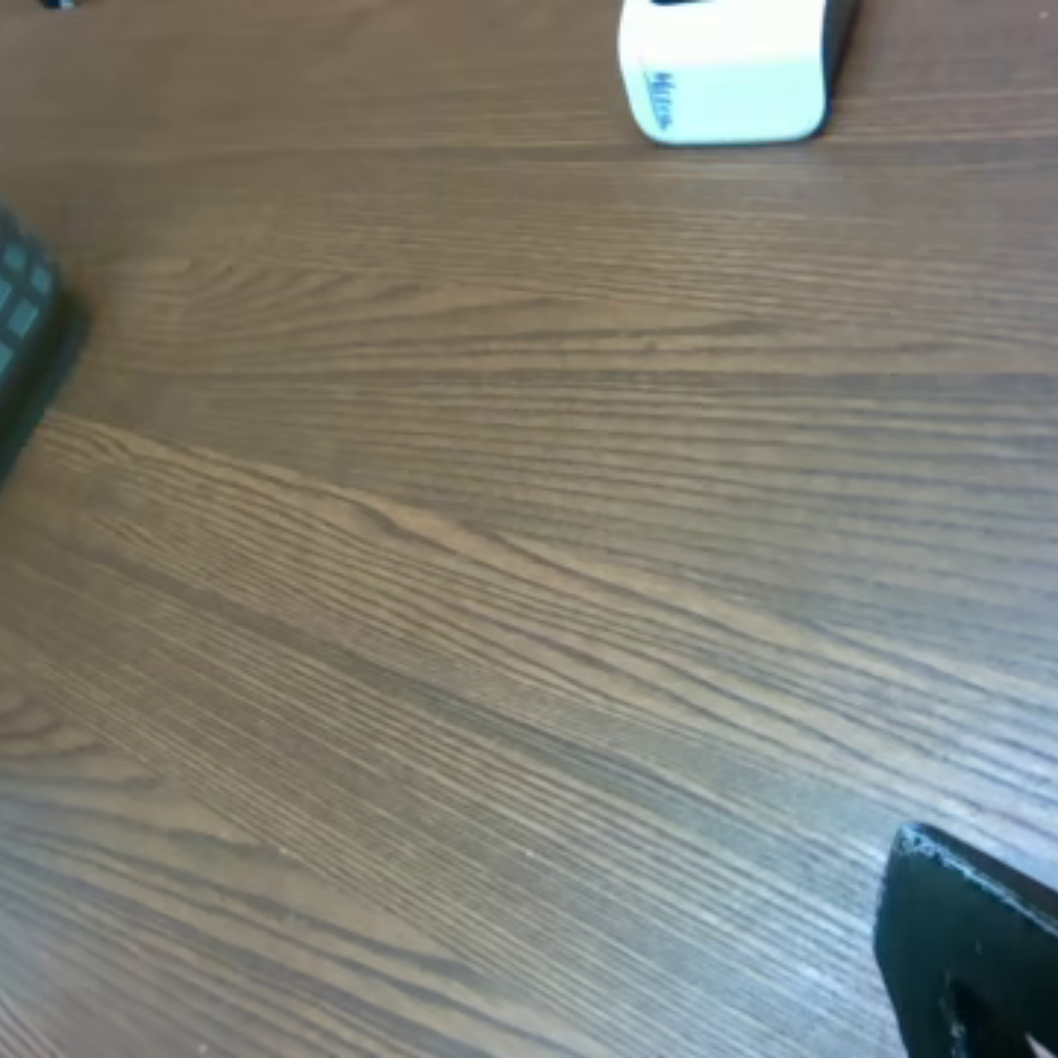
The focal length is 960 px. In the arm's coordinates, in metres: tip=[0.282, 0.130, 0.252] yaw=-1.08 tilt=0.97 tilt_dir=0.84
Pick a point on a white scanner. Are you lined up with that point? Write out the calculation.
White scanner: pixel (730, 60)
Where the gripper would land if it went straight down: (772, 962)
Gap right in the picture ≈ 0.042 m (measured in the arm's xy plane; from this camera angle, the point appears left of the landing spot)
Gap up in the picture ≈ 0.348 m
Picture right, in the arm's axes = (cos(yaw), sin(yaw)) = (cos(-1.08), sin(-1.08)) = (0.471, -0.882)
Picture up, in the arm's axes = (-sin(yaw), cos(yaw)) = (0.882, 0.471)
Move = gap right × picture right + gap up × picture up = 0.042 × (0.471, -0.882) + 0.348 × (0.882, 0.471) = (0.327, 0.127) m
New position = tip + move = (0.282, 0.130) + (0.327, 0.127) = (0.609, 0.257) m
Length of the move = √(0.327² + 0.127²) = 0.351 m
Lined up (within 0.02 m)? 0.351 ≥ 0.02, so no
